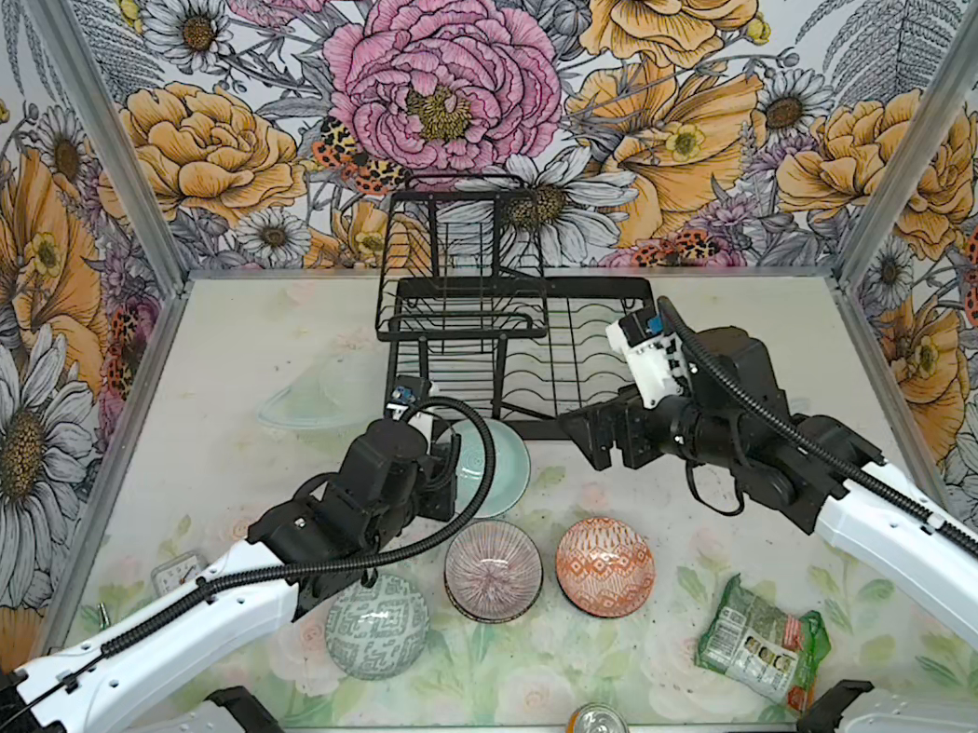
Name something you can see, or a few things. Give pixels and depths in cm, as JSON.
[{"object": "green snack packet", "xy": [779, 654], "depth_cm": 80.1}]
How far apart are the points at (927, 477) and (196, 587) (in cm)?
100.7
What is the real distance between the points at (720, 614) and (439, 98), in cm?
78.1
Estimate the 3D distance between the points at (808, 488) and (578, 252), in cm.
78.0
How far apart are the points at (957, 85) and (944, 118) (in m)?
0.051
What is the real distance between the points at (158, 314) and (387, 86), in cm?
58.4
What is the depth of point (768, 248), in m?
1.256
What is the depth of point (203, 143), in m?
1.084
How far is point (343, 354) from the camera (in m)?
1.125
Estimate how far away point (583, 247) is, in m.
1.244
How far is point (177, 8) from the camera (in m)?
0.923
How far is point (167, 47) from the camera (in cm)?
96.4
